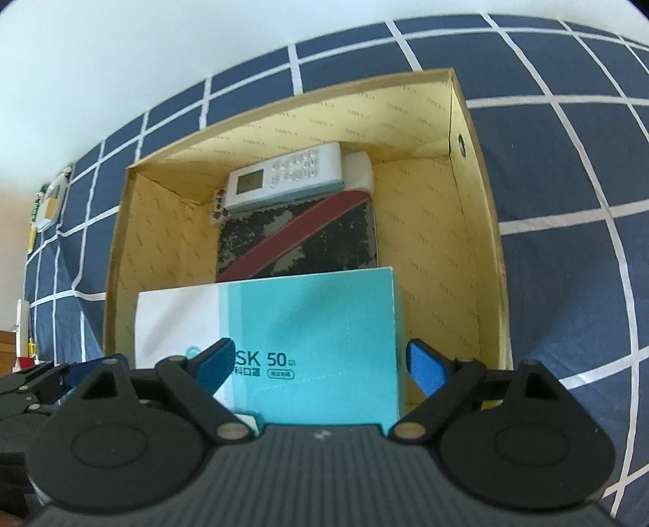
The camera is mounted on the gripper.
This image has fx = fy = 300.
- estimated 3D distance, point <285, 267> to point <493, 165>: 9.0in.
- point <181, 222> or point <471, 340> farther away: Point <181, 222>.
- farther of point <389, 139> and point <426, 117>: Point <389, 139>.
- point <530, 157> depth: 9.5in.
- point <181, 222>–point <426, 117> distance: 11.8in.
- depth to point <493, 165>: 10.0in.
